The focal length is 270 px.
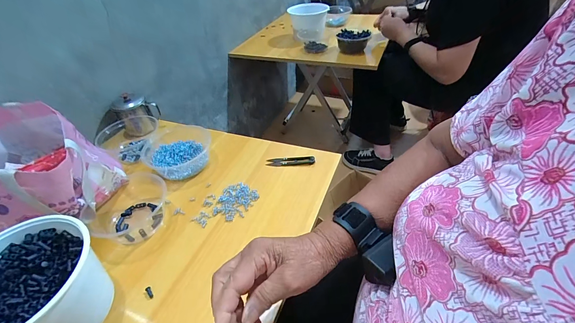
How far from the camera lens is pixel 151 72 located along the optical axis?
0.742 metres

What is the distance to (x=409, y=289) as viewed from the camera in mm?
220

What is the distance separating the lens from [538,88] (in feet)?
0.594

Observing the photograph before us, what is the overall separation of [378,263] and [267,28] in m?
1.242

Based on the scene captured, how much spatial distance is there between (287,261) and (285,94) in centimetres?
148.8

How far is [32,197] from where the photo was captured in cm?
40.0

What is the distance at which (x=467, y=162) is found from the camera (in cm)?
22.6

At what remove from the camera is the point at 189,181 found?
1.862 feet

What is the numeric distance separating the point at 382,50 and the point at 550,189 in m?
0.991

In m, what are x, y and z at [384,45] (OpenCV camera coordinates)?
(0.370, -0.444, 1.037)

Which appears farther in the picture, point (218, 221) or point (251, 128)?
point (251, 128)

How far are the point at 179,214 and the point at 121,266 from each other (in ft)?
0.385

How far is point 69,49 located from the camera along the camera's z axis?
0.614m

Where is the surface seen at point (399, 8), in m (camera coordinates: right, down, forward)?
(0.436, -0.595, 1.059)

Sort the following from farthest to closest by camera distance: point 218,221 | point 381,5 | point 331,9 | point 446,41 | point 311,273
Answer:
point 381,5 > point 331,9 > point 446,41 > point 218,221 > point 311,273

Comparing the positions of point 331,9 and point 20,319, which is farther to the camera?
point 331,9

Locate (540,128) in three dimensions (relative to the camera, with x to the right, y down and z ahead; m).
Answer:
(0.167, -0.022, 0.180)

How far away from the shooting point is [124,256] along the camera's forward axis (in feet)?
1.480

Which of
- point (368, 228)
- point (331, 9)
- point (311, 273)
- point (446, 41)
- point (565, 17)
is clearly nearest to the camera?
point (565, 17)

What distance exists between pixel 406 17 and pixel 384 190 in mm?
1044

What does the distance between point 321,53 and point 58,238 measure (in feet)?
3.105

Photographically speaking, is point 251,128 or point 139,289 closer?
point 139,289

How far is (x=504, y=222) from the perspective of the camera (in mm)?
168
